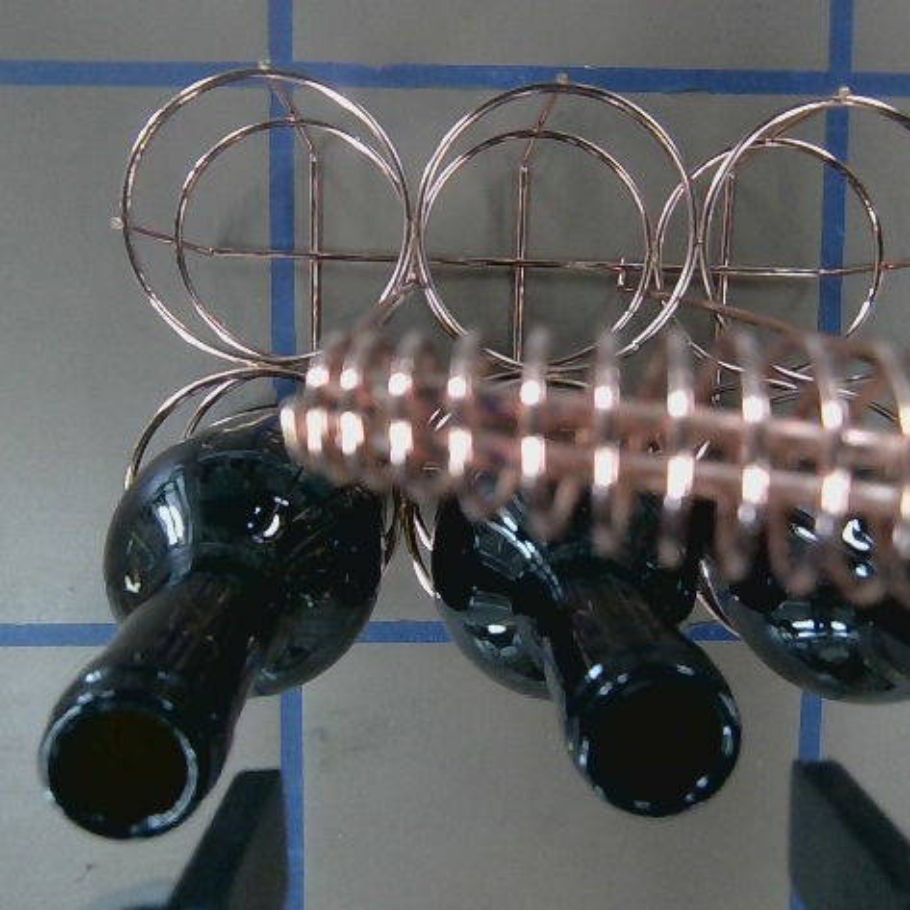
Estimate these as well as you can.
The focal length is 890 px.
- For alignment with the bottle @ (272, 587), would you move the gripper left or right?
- The bottle @ (272, 587)? left.
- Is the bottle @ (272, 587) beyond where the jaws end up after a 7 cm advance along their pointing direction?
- Nope
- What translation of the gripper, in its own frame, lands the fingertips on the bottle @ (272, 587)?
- You'd move 5.5 cm left, 2.5 cm up and 4.4 cm forward.
